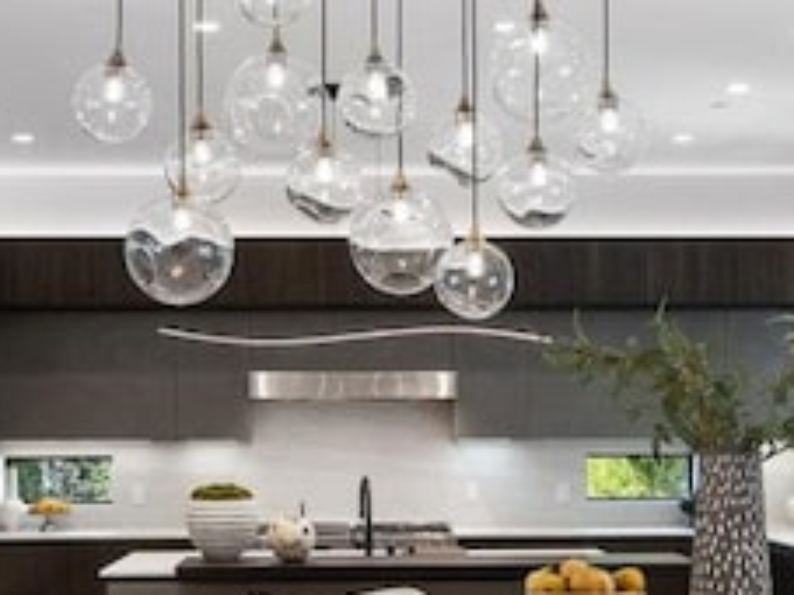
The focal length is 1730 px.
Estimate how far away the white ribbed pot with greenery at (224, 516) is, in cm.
627.7
